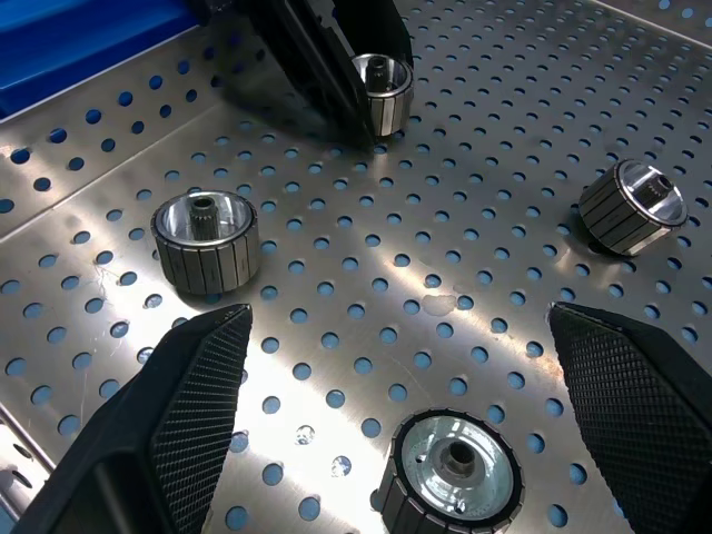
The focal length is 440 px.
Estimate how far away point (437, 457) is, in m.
0.121
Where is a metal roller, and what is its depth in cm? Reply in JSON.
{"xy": [204, 230], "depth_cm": 17.1}
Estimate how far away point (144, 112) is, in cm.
21.8
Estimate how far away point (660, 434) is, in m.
0.066
